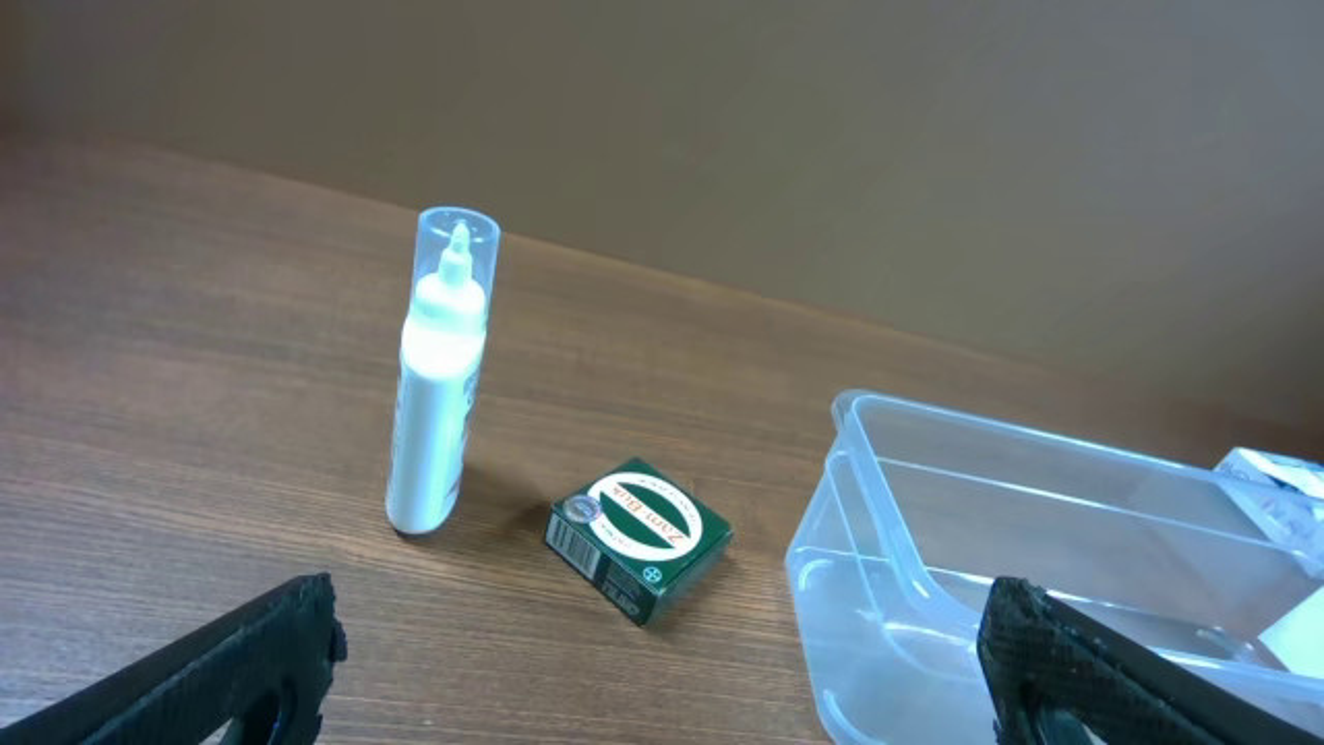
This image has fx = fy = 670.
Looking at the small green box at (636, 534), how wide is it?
Around 6.6 centimeters, I'd say.
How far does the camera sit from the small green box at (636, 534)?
Somewhere near 29.8 centimeters.
